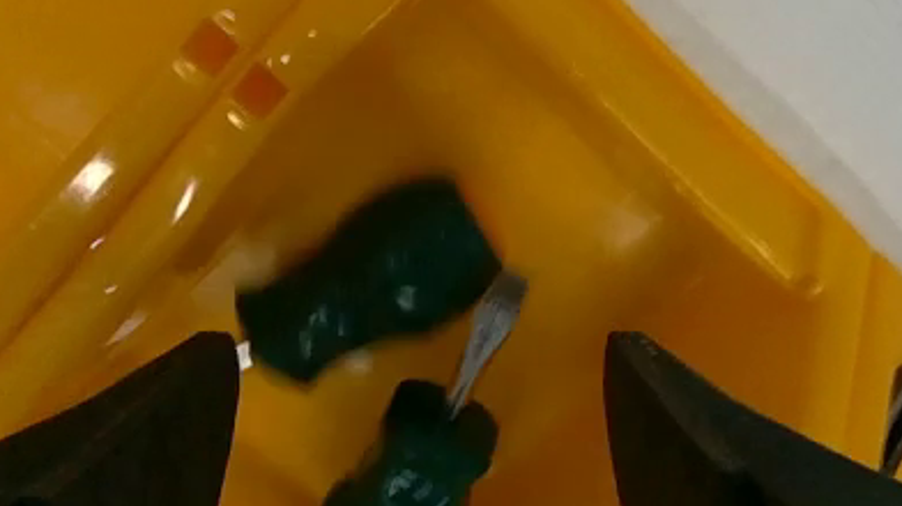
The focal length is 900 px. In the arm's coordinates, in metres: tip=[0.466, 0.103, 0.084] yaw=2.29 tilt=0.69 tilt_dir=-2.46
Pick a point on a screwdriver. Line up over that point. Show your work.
Screwdriver: pixel (408, 261)
Where the gripper would land: (418, 278)
Gap right in the image ≈ -0.002 m
Gap up in the image ≈ 0.004 m
Image right, in the arm's axes = (cos(yaw), sin(yaw)) = (cos(2.29), sin(2.29)) = (-0.659, 0.752)
Image up, in the arm's axes = (-sin(yaw), cos(yaw)) = (-0.752, -0.659)
Move = gap right · image right + gap up · image up = -0.002 · (-0.659, 0.752) + 0.004 · (-0.752, -0.659) = (-0.002, -0.004) m
Goal = tip + move = (0.466, 0.103) + (-0.002, -0.004) = (0.464, 0.099) m
Length of the move = √((-0.002)² + (-0.004)²) = 0.004 m
Lined up before moving (within 0.02 m)? 0.004 < 0.02, so yes
